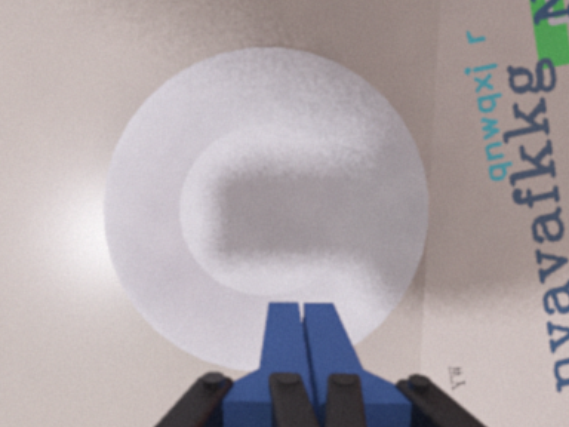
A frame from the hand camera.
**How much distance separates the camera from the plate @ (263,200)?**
It's about 24.4 cm away.

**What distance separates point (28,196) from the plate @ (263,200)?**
That's roughly 10.8 cm.

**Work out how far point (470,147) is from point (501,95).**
They're about 2.8 cm apart.

